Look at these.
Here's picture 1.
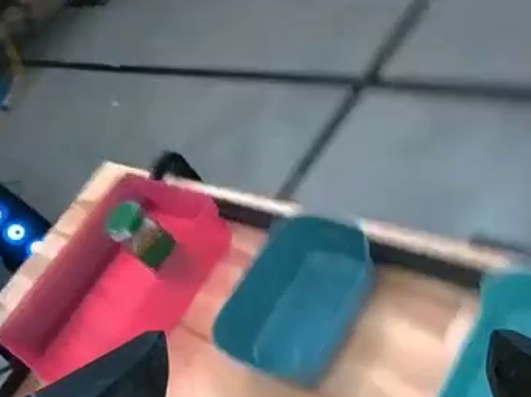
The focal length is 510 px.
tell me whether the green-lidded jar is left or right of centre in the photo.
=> left
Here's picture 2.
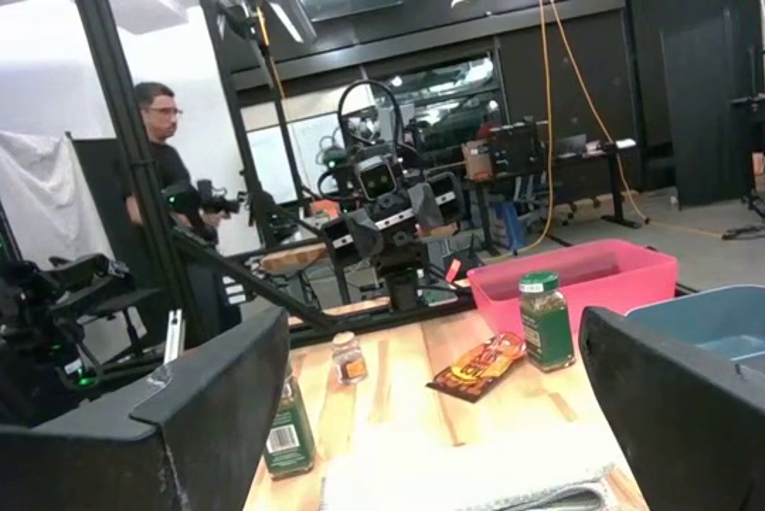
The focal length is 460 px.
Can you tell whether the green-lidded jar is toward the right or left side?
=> right
